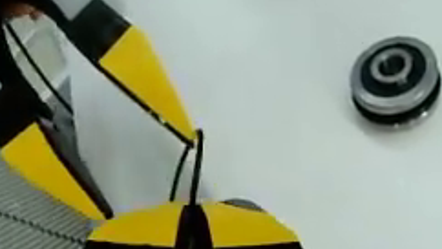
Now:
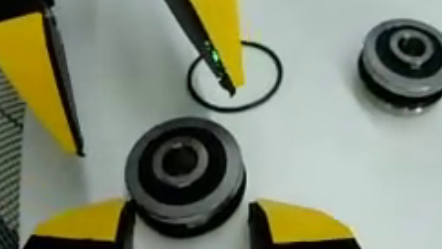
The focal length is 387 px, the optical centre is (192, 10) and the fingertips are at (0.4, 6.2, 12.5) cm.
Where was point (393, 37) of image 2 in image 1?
[373, 64]
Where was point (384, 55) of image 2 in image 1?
[369, 84]
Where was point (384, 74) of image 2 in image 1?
[373, 101]
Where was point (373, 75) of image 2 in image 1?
[364, 105]
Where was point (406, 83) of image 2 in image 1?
[395, 101]
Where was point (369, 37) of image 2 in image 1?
[354, 70]
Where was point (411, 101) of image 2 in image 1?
[406, 115]
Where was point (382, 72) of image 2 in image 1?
[371, 100]
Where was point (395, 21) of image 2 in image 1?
[373, 46]
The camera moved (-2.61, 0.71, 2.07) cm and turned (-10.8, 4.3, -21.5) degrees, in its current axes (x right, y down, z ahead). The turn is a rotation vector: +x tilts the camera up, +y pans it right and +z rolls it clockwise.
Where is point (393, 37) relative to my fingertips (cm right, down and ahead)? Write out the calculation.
In image 1: (373, 64)
Lens distortion: too large to triangulate
Depth ≈ 14.8 cm
Right of the camera ≈ 8.5 cm
Down from the camera ≈ 1.1 cm
Offset = (right, down, depth) - fingertips = (8.5, 1.1, 14.8) - (0.4, 6.2, 12.5) = (8.1, -5.1, 2.3) cm
If I closed now, would that point be between the fingertips? no
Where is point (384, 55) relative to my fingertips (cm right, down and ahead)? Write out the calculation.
In image 1: (369, 84)
Lens distortion: too large to triangulate
Depth ≈ 14.5 cm
Right of the camera ≈ 7.9 cm
Down from the camera ≈ 1.8 cm
Offset = (right, down, depth) - fingertips = (7.9, 1.8, 14.5) - (0.4, 6.2, 12.5) = (7.5, -4.4, 2.0) cm
If I closed now, would that point be between the fingertips? no
